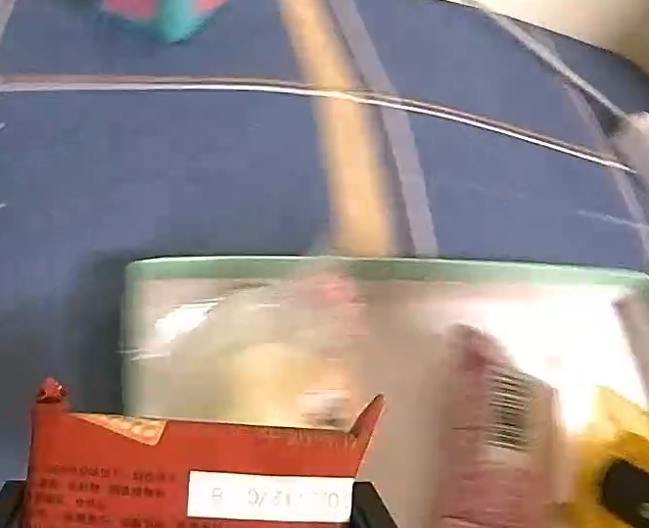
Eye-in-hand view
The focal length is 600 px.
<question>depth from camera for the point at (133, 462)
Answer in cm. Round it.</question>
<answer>9 centimeters</answer>
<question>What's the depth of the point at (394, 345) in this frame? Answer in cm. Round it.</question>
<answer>27 centimeters</answer>
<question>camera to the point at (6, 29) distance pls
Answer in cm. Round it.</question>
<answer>31 centimeters</answer>
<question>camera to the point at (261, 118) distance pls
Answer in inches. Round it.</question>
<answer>13 inches</answer>
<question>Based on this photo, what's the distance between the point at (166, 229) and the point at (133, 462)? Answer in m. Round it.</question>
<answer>0.18 meters</answer>
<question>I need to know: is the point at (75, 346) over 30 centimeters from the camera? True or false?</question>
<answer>False</answer>
